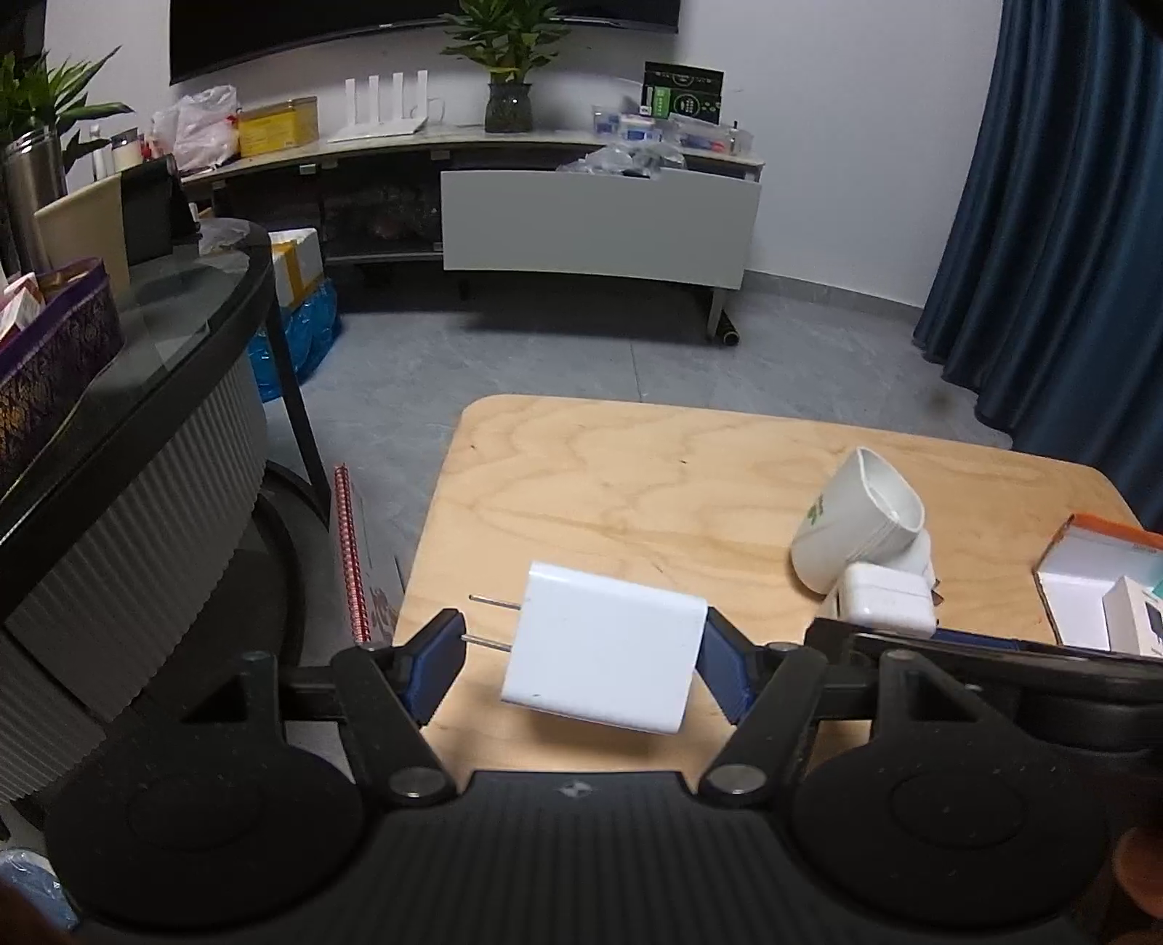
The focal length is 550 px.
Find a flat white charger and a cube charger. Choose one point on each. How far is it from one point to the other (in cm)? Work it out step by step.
Flat white charger: at (608, 648), depth: about 13.6 cm
Cube charger: at (884, 600), depth: about 17.6 cm
Offset across the image: about 10.5 cm
Depth offset = 17.6 - 13.6 = 4.0 cm
Distance = sqrt(offset across the image^2 + depth offset^2) = sqrt(10.5^2 + 4.0^2) = 11.2 cm
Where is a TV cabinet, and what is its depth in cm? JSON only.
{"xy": [597, 219], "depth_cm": 91.4}
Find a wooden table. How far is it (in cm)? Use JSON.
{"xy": [582, 473], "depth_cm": 27.6}
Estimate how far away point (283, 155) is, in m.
0.90
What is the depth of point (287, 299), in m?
0.90
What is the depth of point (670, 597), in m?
0.14
